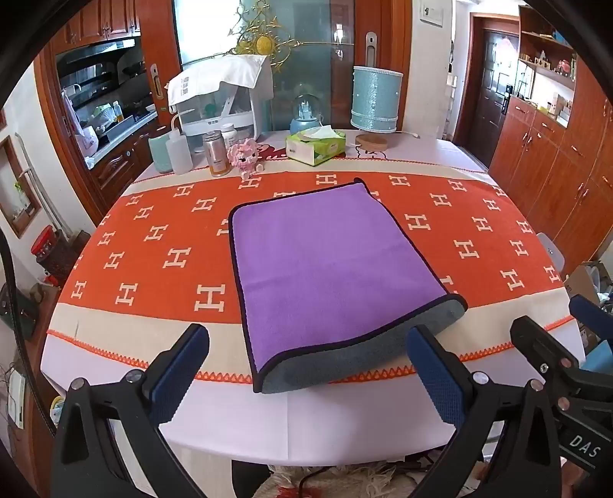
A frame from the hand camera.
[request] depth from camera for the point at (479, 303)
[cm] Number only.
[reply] 29.0
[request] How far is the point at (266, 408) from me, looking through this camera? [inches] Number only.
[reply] 8.8
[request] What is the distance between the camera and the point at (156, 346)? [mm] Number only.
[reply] 266
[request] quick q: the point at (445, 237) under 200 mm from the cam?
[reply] no
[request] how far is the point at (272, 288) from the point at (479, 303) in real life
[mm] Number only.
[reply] 318
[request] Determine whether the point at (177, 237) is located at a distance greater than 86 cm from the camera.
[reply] no
